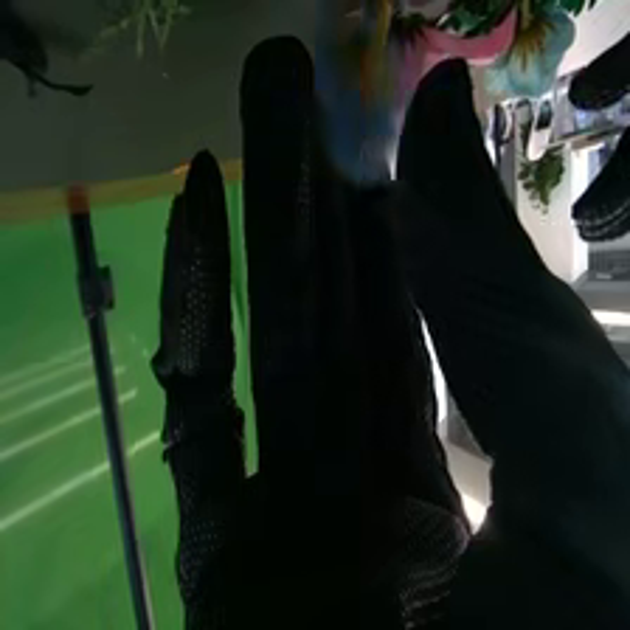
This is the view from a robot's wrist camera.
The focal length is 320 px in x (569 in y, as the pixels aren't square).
Camera-to-point at <21, 521> range, in centimetres? The camera is 96.4cm from the point at <21, 521>.
Let me know the depth of the point at <99, 606>. [centimetres] 110.5cm.
In this photo, does the point at <172, 510> lie less than 90cm from the point the shot was taken from? Nope.
Distance of the point at <82, 586> from the lens, in centimetres? Estimated at 107.1cm.
In this picture, how far from the camera is the point at <46, 319>, in centimetres? Roughly 96.3cm from the viewpoint.
